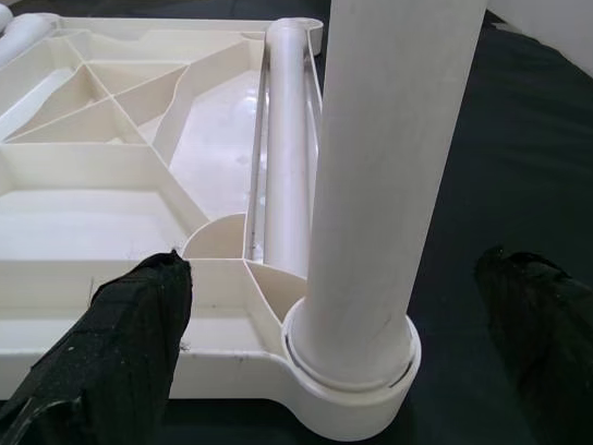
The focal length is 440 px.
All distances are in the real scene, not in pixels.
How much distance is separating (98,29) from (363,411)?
1.681 feet

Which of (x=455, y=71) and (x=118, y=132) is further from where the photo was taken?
(x=118, y=132)

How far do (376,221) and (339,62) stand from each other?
1.67 inches

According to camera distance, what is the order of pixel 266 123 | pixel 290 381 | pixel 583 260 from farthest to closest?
1. pixel 266 123
2. pixel 583 260
3. pixel 290 381

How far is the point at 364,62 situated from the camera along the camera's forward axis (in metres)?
0.10

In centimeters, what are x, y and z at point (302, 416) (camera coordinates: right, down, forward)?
(0.2, 7.0, 15.9)

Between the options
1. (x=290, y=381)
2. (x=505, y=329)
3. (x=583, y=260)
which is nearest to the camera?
(x=505, y=329)

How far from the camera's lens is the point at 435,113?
10.7 centimetres

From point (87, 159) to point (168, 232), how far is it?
0.08 metres

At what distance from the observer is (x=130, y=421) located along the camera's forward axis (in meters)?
0.07

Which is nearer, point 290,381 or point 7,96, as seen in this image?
point 290,381

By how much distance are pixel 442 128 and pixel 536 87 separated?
0.43 meters

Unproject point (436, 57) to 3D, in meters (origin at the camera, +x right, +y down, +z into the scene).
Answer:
(0.032, -0.038, 0.100)

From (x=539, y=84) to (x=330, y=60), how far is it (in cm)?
45.2

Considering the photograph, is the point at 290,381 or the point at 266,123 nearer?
the point at 290,381

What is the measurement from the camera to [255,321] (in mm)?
190

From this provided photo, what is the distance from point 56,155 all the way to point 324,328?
0.702 feet

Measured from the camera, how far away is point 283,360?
0.16 meters

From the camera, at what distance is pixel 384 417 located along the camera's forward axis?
0.511ft

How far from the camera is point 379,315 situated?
0.14 m

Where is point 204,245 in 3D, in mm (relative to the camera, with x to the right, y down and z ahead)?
(-47, 12, 221)

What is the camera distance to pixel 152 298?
80 millimetres

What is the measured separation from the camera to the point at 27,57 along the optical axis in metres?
0.41
